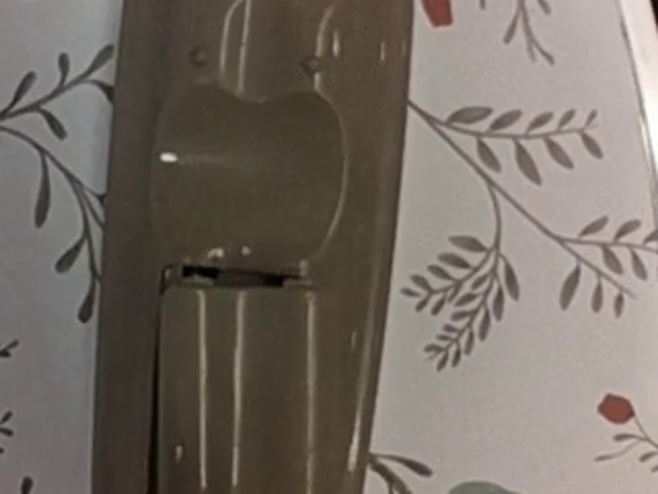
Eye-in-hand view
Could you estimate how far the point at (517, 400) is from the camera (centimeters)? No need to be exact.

From where the picture was taken, the point at (517, 400) is about 13 centimeters away.

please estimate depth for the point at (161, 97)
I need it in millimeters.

The point at (161, 97) is at a depth of 104 millimeters.

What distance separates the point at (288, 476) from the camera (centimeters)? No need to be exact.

Seen from the camera, the point at (288, 476) lies at a depth of 9 centimeters.

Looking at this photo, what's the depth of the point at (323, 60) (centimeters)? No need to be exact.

From the lens, the point at (323, 60) is about 11 centimeters away.

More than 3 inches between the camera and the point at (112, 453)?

yes

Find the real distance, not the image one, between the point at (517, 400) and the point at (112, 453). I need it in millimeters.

Measured point to point, the point at (517, 400) and the point at (112, 453) are 79 millimeters apart.

